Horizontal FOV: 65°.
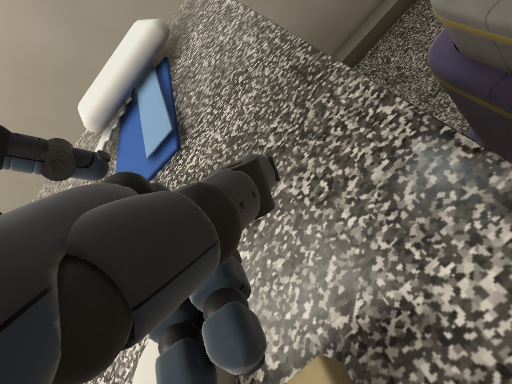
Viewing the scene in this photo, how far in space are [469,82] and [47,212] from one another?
23.83 inches

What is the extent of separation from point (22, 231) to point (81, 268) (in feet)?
0.037

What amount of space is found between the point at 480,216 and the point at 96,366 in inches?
6.69

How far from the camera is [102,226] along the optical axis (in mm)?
76

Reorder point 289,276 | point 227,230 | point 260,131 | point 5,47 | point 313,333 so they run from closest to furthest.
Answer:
point 227,230 < point 313,333 < point 289,276 < point 260,131 < point 5,47

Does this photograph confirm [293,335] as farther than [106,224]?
Yes

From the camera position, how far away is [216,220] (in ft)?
0.310

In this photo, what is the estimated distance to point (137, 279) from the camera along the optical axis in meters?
0.072

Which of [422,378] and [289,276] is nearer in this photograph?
[422,378]

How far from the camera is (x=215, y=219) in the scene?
0.095 metres

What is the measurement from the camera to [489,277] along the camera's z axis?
164mm

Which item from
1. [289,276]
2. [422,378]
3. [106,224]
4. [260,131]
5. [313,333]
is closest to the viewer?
[106,224]

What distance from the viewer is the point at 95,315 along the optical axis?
0.214ft

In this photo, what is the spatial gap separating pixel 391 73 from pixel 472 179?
4.361 feet

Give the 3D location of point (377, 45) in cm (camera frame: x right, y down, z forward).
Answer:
(46.7, -56.3, 153.1)

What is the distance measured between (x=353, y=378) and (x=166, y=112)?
404 mm

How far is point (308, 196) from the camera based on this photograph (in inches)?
10.44

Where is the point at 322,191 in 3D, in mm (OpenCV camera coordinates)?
(43, 0, 258)

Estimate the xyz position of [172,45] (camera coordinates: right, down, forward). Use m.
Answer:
(-0.149, -0.261, 0.710)

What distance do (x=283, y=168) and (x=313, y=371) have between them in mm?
164

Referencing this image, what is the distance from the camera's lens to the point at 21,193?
152.3 cm

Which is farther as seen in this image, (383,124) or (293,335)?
(383,124)

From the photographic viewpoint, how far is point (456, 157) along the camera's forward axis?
0.201 metres
